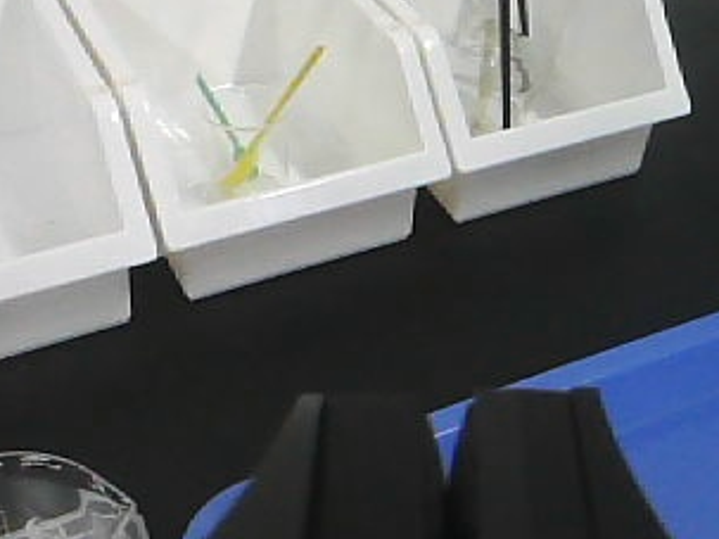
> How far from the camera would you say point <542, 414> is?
About 11.9 cm.
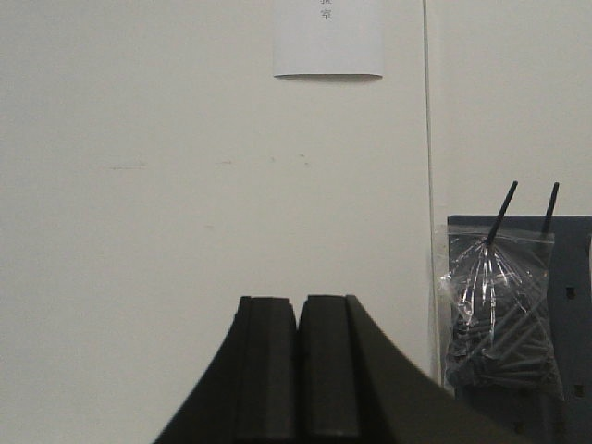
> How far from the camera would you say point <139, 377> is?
About 78.8 cm.
